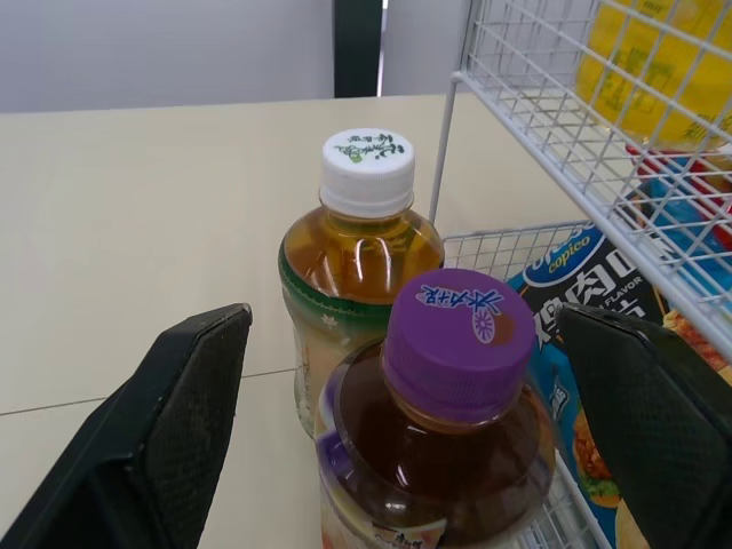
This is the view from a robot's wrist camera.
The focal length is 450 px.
* **lens-to-white-capped tea bottle distance:** 14.2 cm
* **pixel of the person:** no person in view
* **pixel of the purple-capped bottle:** column 455, row 343
